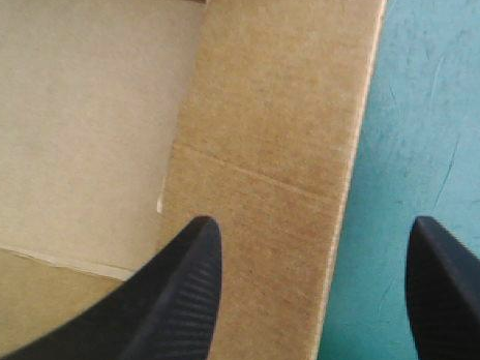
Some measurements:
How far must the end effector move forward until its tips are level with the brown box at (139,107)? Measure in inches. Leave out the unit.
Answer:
7.7
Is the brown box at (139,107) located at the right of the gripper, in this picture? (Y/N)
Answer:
N
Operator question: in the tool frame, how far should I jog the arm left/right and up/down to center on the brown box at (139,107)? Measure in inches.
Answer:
left: 4.1 / down: 1.2
